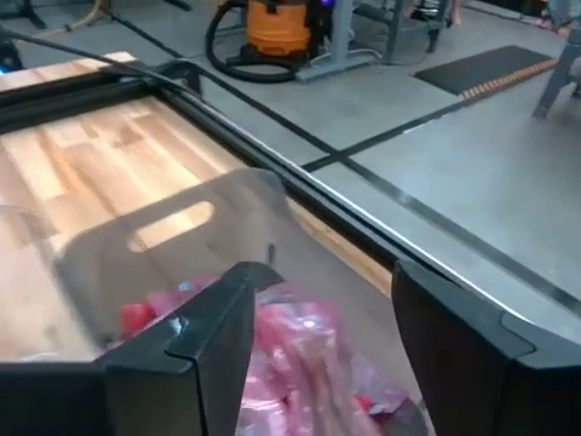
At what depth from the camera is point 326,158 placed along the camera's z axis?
199.8cm

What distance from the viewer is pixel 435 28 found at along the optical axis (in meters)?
3.204

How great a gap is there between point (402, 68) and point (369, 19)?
527 millimetres

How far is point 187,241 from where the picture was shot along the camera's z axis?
265 millimetres

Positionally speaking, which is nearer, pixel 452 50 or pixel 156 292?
pixel 156 292

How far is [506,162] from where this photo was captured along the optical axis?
202.4 cm

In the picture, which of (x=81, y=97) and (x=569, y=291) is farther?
(x=569, y=291)

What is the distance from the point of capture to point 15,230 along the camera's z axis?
1.082 ft

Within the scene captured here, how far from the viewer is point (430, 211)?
5.606 ft

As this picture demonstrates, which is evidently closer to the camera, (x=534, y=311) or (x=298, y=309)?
(x=298, y=309)

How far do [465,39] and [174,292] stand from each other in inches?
161.83

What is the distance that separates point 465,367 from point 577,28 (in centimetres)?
286.8

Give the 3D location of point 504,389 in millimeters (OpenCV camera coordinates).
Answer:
(34, 27, 61)

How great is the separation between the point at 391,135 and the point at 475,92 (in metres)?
0.916

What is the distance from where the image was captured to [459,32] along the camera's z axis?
149.38 inches

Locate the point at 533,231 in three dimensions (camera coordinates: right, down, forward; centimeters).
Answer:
(102.5, 5.9, 163.3)

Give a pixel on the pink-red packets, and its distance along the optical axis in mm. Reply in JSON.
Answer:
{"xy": [288, 345], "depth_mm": 224}

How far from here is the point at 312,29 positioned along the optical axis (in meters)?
2.861
